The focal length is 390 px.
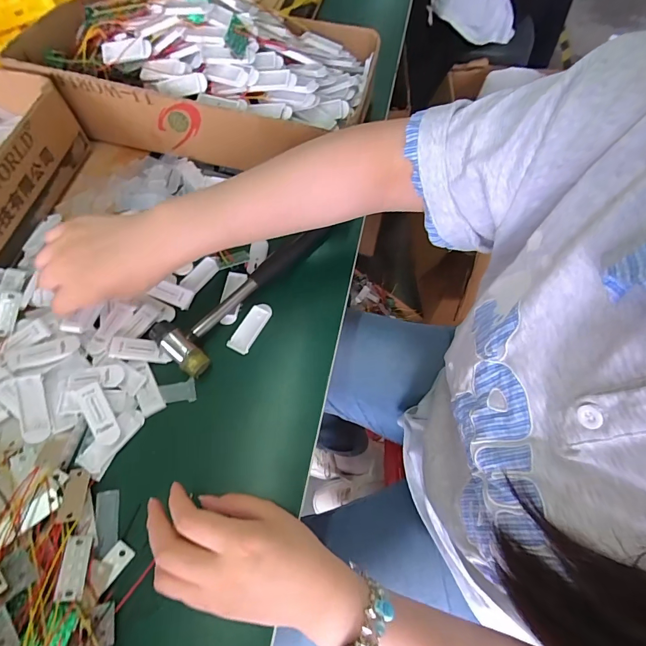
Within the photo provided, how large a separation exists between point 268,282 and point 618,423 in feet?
1.030

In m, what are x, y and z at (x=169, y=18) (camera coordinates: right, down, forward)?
(-0.167, -0.333, 0.422)

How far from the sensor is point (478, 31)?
1.042 meters

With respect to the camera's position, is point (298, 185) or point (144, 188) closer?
point (298, 185)

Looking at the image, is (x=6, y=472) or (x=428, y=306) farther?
(x=428, y=306)

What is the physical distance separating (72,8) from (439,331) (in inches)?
26.14

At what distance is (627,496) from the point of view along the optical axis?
0.192 m

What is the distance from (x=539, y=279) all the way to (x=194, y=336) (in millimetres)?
289

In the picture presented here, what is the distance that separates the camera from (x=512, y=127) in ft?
0.851

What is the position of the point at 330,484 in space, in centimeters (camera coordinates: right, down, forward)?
(1.7, 34.9, 83.8)

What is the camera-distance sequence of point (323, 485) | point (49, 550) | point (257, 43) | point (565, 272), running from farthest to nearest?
point (323, 485) → point (257, 43) → point (49, 550) → point (565, 272)

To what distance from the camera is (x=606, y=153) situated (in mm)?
219

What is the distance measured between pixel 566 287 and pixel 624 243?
0.036 m

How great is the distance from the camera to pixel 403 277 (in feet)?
4.333

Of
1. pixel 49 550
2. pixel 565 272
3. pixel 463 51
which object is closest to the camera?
pixel 565 272

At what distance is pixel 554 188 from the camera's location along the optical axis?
0.257 meters

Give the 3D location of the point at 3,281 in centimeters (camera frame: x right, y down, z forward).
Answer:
(-31.2, -4.1, 37.6)

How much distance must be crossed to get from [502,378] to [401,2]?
1233mm

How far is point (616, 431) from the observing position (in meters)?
0.190

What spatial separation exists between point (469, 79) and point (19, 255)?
1070 millimetres

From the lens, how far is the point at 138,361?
0.364 m

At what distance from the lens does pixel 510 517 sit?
246 millimetres

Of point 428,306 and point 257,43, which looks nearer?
point 257,43
